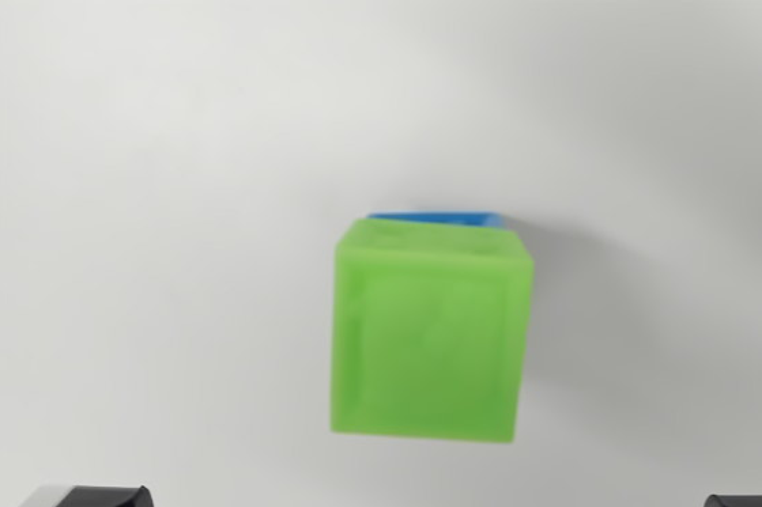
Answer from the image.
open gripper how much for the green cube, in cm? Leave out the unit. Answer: 5.3
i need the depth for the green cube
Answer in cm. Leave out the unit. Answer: 18.8
